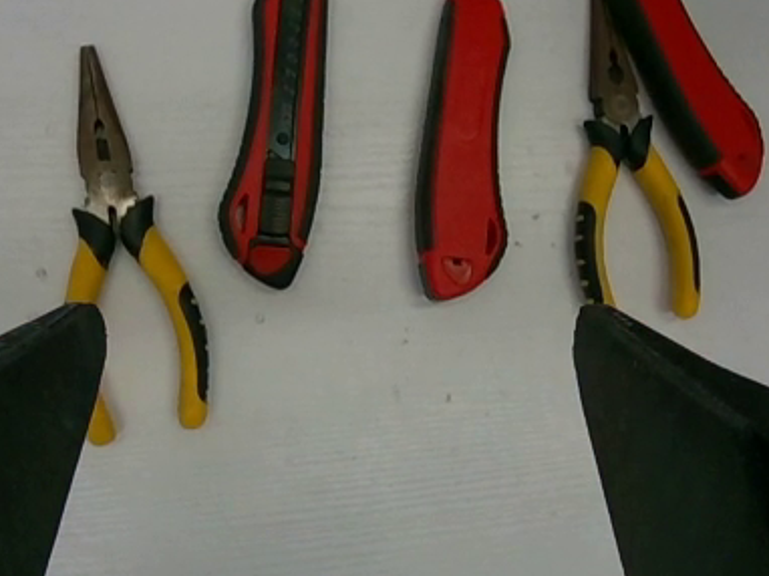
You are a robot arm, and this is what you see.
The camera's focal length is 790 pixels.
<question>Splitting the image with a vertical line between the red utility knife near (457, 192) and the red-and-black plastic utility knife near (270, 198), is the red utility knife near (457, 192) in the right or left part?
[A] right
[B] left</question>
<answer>A</answer>
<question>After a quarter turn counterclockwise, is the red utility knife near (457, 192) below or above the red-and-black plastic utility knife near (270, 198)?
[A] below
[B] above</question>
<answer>B</answer>
